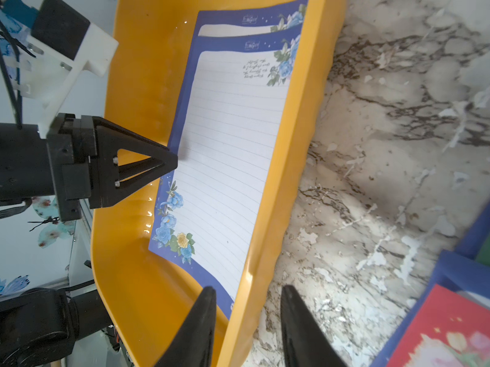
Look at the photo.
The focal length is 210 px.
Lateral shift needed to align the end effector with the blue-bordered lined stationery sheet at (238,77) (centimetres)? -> Probably 0.6 centimeters to the left.
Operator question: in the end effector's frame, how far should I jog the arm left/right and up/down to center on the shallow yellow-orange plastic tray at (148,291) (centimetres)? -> It's 12.0 centimeters to the left and 14.1 centimeters down.
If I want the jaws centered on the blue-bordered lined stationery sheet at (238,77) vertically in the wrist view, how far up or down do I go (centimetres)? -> Moving 8.4 centimeters up aligns it.
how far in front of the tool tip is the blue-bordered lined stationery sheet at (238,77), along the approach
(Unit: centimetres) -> 15.6 centimeters.
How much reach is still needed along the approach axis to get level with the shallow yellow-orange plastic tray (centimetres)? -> Around 11.0 centimeters forward.
